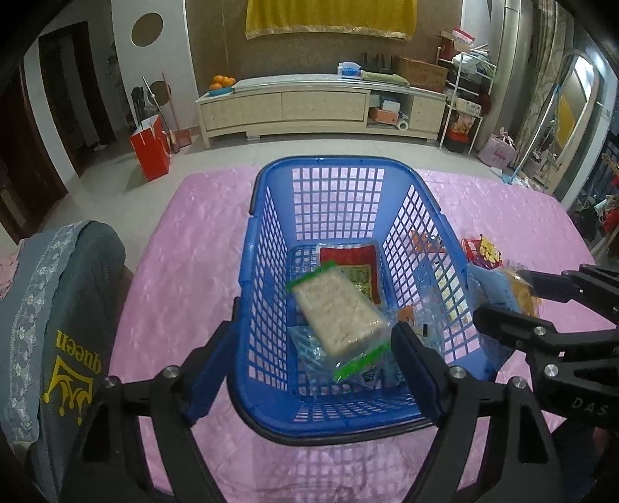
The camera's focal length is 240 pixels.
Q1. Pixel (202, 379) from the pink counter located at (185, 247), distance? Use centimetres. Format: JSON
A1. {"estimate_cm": 30.9}

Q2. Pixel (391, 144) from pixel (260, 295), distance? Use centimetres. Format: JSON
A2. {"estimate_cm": 155.1}

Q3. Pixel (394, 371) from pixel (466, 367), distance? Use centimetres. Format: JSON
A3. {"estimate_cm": 8.7}

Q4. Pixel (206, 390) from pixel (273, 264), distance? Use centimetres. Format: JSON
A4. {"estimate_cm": 17.7}

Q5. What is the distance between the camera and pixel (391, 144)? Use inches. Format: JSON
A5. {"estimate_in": 54.8}

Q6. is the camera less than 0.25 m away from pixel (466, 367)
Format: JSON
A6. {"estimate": true}

